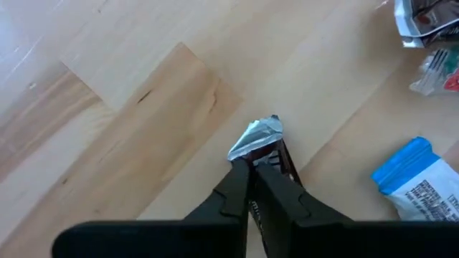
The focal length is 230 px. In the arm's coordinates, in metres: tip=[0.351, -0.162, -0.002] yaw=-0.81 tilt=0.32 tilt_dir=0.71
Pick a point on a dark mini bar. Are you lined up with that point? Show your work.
Dark mini bar: pixel (267, 143)
Where the gripper would land: (252, 169)
Offset right in the image ≈ 0.006 m
Offset up in the image ≈ 0.014 m
Image right, in the arm's axes = (cos(yaw), sin(yaw)) = (cos(-0.81), sin(-0.81)) = (0.689, -0.724)
Image up, in the arm's axes = (-sin(yaw), cos(yaw)) = (0.724, 0.689)
Move = offset right × image right + offset up × image up = 0.006 × (0.689, -0.724) + 0.014 × (0.724, 0.689) = (0.014, 0.005) m
New position = tip + move = (0.351, -0.162) + (0.014, 0.005) = (0.365, -0.157) m
Distance to move = √(0.014² + 0.005²) = 0.015 m
Lined up (within 0.02 m)? 0.015 < 0.02, so yes
